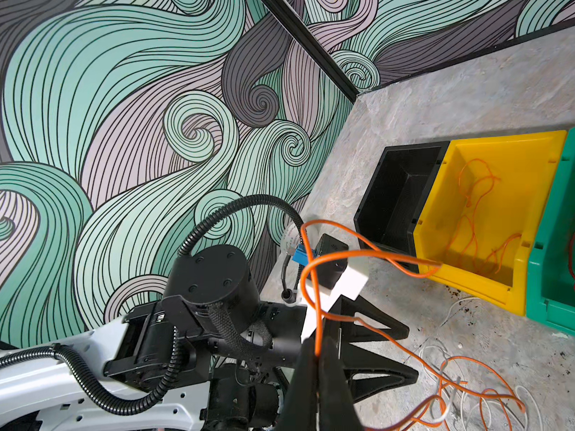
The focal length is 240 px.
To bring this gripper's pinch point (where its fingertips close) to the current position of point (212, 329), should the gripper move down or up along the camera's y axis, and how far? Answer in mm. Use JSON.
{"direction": "down", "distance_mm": 45}

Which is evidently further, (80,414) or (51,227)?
(51,227)

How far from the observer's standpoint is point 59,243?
22.30 inches

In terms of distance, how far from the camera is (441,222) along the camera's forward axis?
1.040ft

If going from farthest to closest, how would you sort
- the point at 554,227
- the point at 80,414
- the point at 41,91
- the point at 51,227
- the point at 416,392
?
the point at 51,227 > the point at 41,91 > the point at 80,414 > the point at 416,392 > the point at 554,227

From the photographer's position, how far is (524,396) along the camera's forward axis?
8.60 inches

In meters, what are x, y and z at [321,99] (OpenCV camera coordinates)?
(0.114, -0.350, 0.768)

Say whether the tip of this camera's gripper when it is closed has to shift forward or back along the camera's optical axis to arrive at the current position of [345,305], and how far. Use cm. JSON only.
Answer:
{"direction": "forward", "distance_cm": 15.6}

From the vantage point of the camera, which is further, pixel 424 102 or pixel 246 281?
pixel 424 102

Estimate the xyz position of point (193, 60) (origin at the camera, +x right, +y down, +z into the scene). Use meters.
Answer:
(-0.218, -0.347, 0.607)

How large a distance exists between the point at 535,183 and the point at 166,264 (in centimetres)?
75.2

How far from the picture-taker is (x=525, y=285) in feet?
0.685

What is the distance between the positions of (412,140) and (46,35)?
28.40 inches

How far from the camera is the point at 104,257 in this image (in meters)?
0.605

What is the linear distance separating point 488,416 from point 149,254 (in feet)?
2.273

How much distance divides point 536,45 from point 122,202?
2.801 ft

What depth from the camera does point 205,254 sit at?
228mm

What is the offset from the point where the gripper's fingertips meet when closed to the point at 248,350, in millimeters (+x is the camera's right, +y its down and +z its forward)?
(-46, 71, 143)

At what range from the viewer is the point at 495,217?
29.9cm

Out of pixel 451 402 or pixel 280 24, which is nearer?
pixel 451 402

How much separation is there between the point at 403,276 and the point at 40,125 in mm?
715

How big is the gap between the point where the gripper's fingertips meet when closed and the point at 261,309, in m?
0.176

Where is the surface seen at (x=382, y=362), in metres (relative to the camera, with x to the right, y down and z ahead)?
(0.085, 0.122, 0.207)

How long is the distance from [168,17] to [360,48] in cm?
46.7

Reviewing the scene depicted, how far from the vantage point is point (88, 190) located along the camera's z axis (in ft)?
1.875

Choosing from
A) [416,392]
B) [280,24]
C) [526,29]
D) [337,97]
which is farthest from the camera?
[337,97]

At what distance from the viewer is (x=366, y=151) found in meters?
0.596
